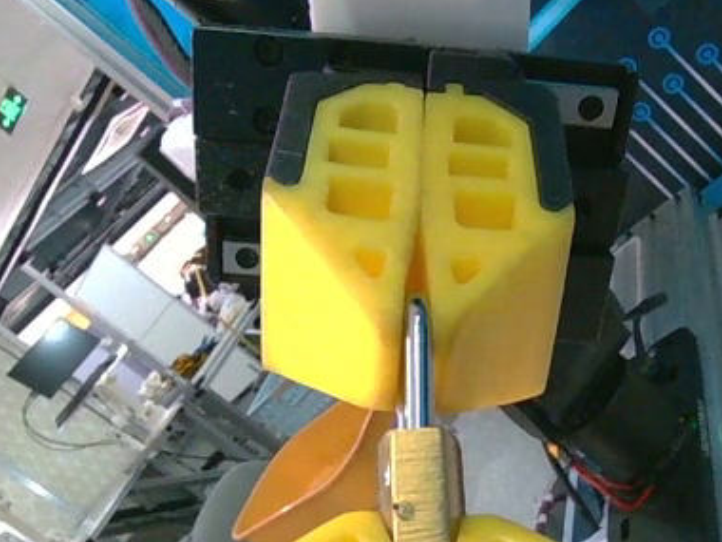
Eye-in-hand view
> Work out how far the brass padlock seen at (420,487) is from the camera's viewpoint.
Approximately 0.084 meters.
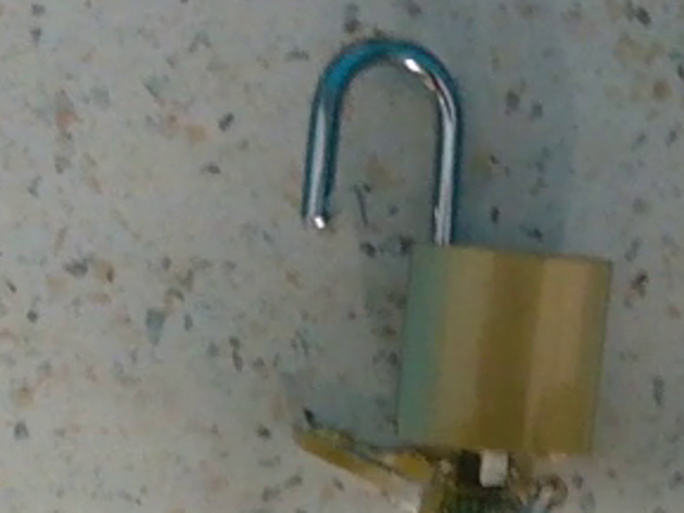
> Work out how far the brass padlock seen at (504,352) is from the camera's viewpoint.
Approximately 0.108 meters.
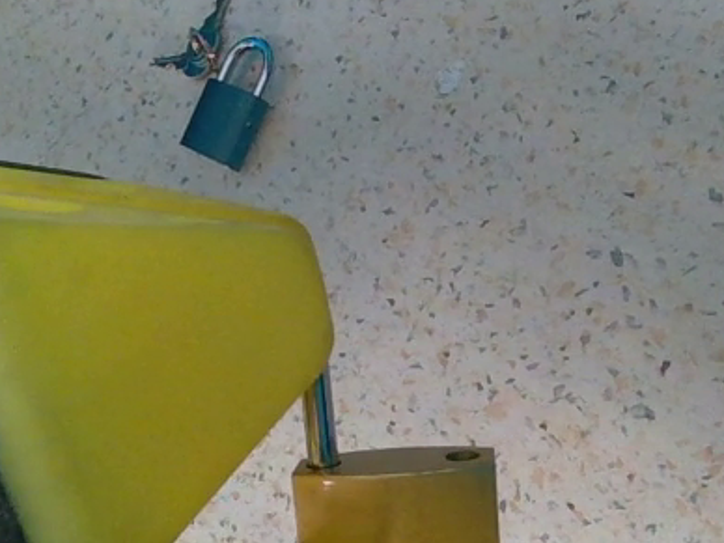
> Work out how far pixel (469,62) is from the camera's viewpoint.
Approximately 0.212 meters.
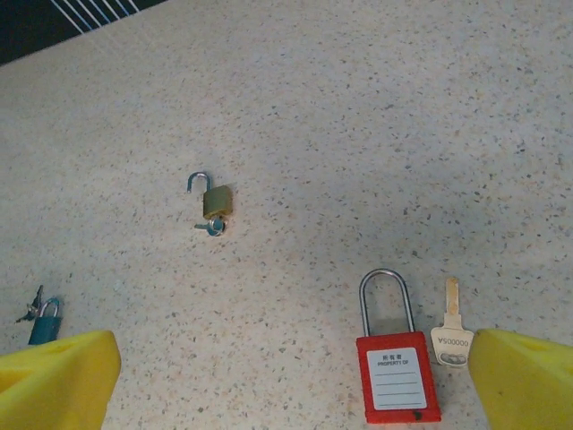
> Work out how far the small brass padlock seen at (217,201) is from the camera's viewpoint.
Approximately 0.298 meters.
